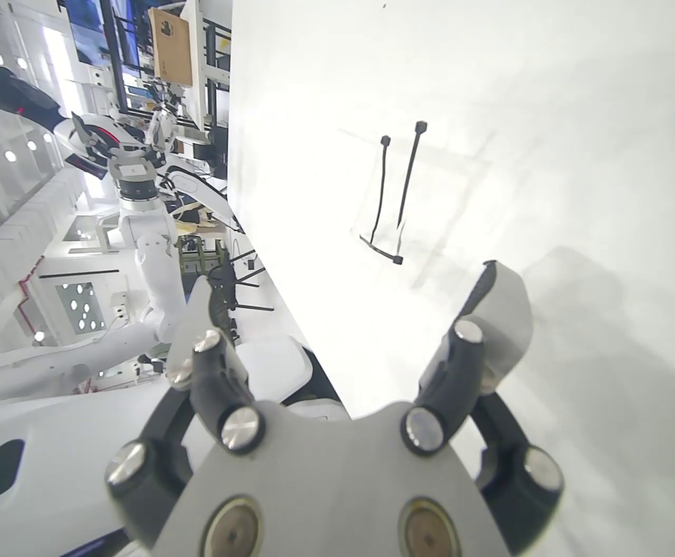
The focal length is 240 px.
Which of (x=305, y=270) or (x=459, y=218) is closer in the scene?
(x=459, y=218)

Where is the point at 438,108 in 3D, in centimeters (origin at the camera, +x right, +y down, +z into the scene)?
(5.5, -9.9, 15.2)

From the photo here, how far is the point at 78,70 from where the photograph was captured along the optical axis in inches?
125.29

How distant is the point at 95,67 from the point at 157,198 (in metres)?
4.96

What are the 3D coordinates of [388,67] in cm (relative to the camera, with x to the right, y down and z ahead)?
(2.8, -15.0, 18.1)

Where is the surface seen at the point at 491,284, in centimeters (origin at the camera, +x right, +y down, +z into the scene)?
(5.3, 0.9, 9.0)

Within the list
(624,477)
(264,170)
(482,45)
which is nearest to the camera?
(624,477)

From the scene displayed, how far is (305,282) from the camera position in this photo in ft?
1.09

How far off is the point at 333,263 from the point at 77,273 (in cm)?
550.5

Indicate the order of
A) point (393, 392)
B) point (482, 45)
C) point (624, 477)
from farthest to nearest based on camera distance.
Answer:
point (393, 392) > point (482, 45) > point (624, 477)

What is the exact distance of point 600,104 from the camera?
0.09 m

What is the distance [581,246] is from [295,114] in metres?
0.34

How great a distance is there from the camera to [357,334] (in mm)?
240

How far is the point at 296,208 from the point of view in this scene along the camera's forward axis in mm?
351

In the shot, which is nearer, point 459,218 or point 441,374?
point 441,374

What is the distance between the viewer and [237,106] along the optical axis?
21.26 inches

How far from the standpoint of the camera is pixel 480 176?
13.4 centimetres

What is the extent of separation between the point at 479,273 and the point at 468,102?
100mm

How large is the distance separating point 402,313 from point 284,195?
0.938 feet

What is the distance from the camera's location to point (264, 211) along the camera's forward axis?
463 mm

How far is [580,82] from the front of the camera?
98 millimetres

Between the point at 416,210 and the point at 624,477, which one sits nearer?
the point at 624,477

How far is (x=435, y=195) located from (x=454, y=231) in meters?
0.03
